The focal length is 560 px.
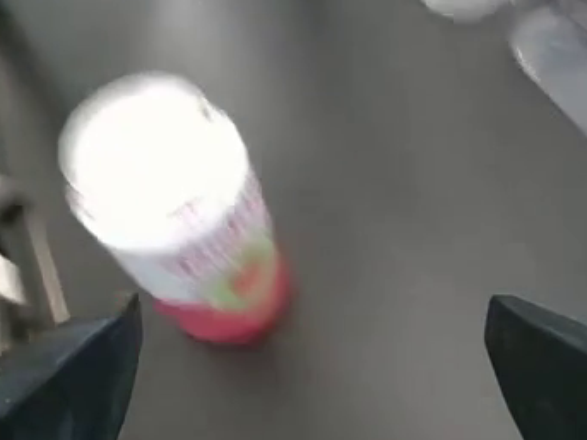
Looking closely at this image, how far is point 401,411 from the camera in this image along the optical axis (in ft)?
0.825

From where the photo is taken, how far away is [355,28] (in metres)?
0.376

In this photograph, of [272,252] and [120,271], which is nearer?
[272,252]

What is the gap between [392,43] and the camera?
1.191 feet

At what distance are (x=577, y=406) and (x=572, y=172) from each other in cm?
24.2

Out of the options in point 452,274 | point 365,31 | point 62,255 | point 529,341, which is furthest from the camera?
point 365,31

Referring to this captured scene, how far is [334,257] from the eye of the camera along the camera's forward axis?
0.965 ft

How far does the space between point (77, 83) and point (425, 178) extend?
25.8 cm

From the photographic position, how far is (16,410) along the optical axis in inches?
2.37

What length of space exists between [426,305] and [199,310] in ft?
0.367

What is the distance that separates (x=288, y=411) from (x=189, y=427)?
4.8 centimetres

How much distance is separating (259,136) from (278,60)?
6.4 cm

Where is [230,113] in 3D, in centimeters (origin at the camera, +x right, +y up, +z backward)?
(-4.1, 6.8, -35.7)

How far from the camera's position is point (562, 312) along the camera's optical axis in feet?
0.857

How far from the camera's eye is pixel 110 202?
0.180 m

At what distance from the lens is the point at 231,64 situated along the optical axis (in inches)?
14.96

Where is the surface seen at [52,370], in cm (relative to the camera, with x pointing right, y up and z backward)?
(-3.1, -1.9, -6.9)

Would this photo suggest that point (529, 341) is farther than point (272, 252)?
No

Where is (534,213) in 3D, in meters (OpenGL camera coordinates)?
(0.122, 0.004, -0.288)

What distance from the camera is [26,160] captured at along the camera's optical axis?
1.204ft

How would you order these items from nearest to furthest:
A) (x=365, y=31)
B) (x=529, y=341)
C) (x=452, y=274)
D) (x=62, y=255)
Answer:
(x=529, y=341), (x=452, y=274), (x=62, y=255), (x=365, y=31)

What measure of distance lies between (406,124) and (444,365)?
14.2cm

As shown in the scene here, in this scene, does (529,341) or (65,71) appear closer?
(529,341)
